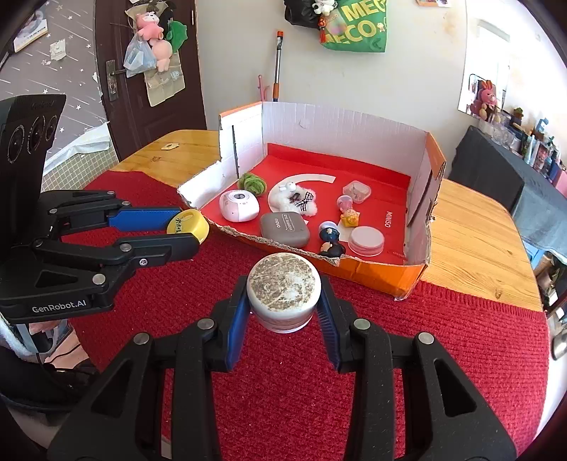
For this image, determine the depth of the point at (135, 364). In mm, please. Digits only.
48
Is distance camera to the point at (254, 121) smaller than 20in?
Yes
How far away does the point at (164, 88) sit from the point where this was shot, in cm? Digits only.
108.2
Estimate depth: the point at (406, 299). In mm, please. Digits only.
181
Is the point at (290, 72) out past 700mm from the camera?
Yes
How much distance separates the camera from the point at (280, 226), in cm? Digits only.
22.5
